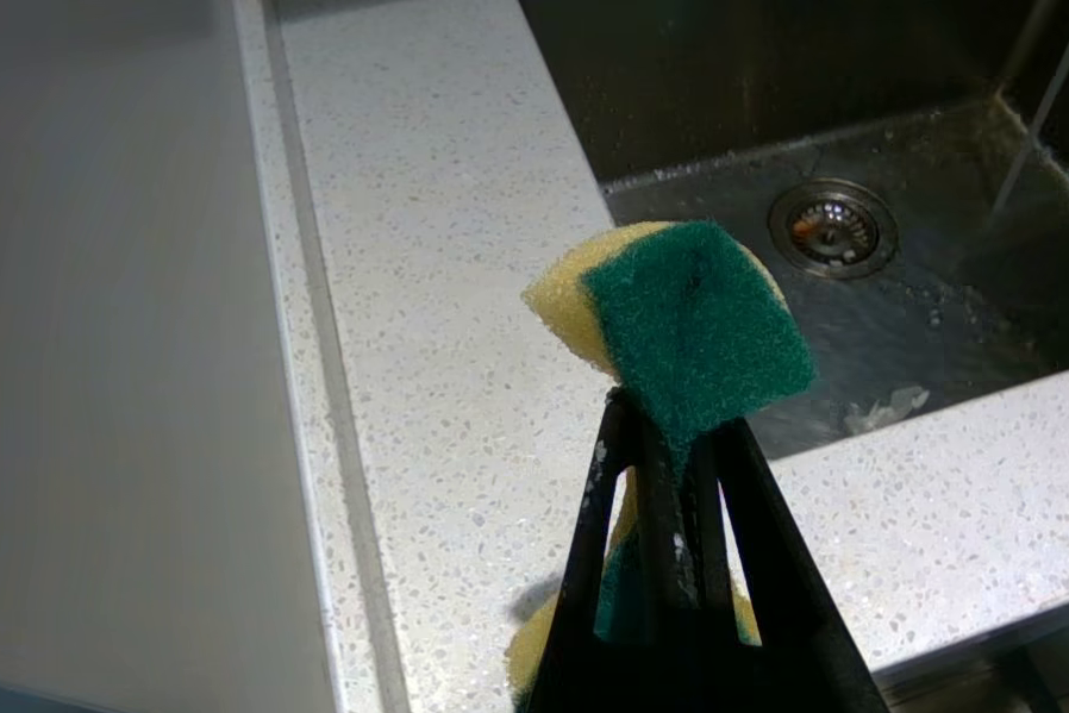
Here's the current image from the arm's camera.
Please report the distance between the lens and the drain.
A: 71.6 centimeters B: 136.6 centimeters
A
Please work out how wide the drain is.
A: 33.4 centimeters B: 19.7 centimeters C: 56.7 centimeters D: 11.6 centimeters
D
